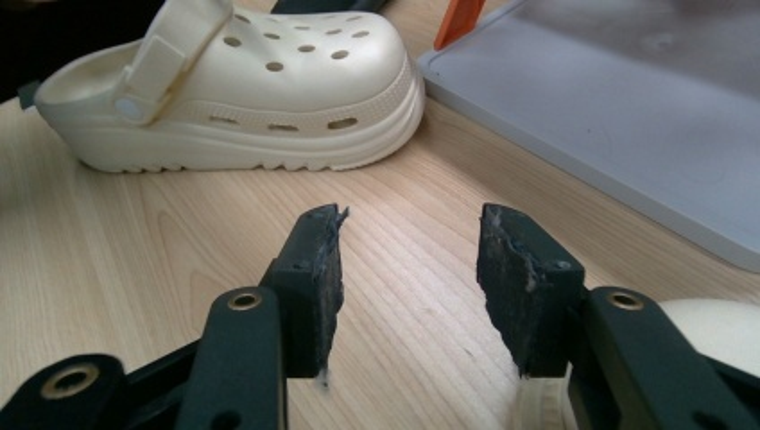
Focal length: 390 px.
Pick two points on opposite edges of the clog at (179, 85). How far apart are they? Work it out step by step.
Physical size ≈ 24.8 cm
Opposite edges: (41, 87), (421, 83)
Size in the image = √((421 - 41)² + (87 - 83)²) = 380 px
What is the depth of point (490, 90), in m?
0.258
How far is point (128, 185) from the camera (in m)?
0.270
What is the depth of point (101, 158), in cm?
26.8
